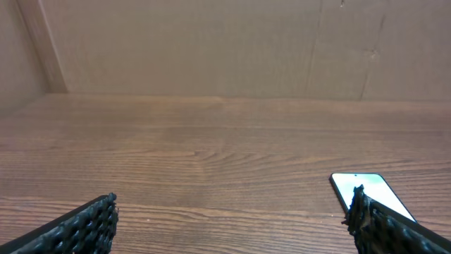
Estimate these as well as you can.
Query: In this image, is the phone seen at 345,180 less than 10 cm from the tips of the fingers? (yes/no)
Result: no
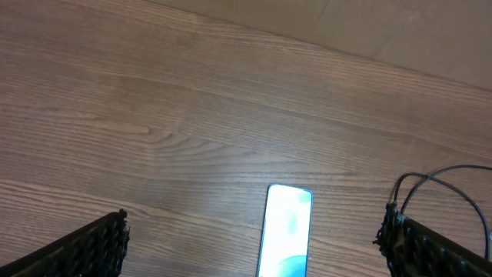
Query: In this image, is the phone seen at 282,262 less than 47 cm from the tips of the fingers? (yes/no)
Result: yes
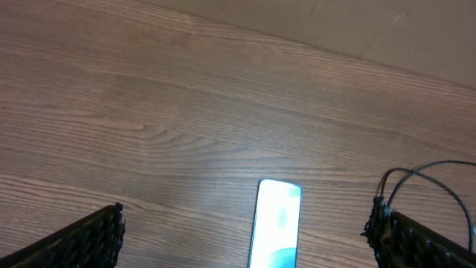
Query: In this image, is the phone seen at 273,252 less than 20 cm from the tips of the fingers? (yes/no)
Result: no
